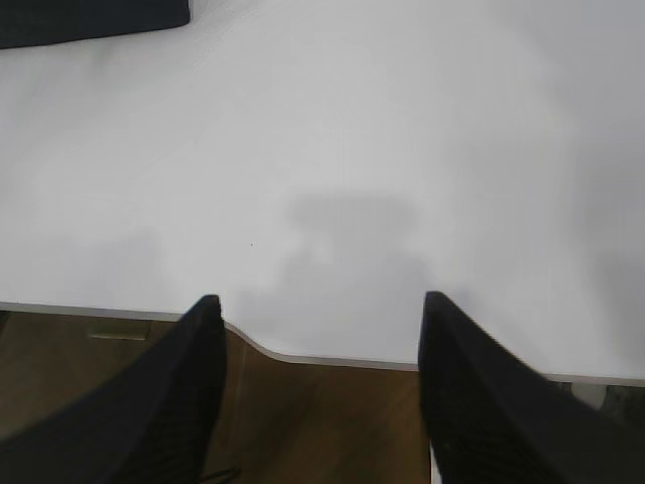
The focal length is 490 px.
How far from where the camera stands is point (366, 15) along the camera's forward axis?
0.555 meters

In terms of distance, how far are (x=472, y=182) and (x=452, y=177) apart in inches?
0.69

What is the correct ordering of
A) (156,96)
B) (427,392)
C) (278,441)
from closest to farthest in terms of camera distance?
(427,392) < (156,96) < (278,441)

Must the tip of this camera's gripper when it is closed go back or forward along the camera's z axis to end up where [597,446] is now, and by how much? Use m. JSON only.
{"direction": "back", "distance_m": 0.058}

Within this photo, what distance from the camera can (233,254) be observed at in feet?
1.270

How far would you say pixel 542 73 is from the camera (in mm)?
510

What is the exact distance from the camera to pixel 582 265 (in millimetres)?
390

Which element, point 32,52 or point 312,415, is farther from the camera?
point 312,415

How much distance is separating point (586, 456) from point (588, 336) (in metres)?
0.341

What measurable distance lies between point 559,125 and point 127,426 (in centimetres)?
48.9

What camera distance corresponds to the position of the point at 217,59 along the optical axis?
50.9 centimetres

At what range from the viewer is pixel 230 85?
0.490 meters

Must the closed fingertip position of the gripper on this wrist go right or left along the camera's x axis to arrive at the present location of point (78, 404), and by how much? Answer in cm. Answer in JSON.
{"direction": "left", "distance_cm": 3.5}

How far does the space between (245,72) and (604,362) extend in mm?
402

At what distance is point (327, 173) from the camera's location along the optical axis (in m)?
0.433

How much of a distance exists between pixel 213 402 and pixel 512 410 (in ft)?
0.207

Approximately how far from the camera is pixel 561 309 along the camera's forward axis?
369mm

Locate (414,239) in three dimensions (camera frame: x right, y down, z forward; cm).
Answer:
(7.2, 1.3, 39.9)

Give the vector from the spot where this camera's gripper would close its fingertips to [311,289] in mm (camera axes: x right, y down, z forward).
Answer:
(-9, 25, 252)

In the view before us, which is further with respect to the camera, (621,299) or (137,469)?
(621,299)

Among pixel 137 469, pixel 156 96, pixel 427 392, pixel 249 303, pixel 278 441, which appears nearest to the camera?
pixel 137 469

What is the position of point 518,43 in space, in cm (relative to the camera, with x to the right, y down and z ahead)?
(20.8, -19.3, 53.5)

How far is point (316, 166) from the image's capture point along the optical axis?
17.21 inches

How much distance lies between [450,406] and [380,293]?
0.911ft

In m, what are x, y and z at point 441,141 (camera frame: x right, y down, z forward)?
(0.108, -0.075, 0.457)

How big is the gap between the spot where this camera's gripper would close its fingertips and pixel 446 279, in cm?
27.6

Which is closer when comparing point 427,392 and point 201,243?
point 427,392
